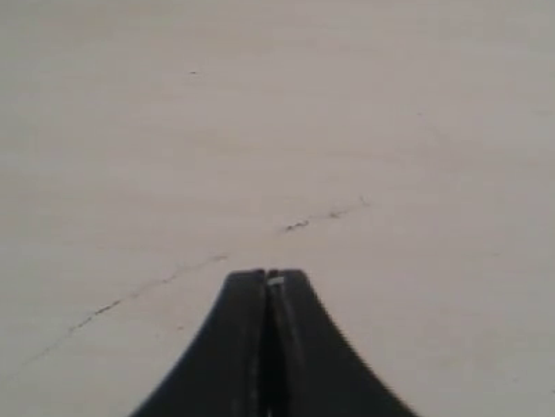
is the point at <309, 392> nearer to camera compared to the point at <18, 135> yes
What's the 3D distance the point at <18, 135> to the point at <395, 272> (m)? 0.250 m
Of the point at <414, 319> and the point at <54, 129>, is the latter farther from the camera? yes
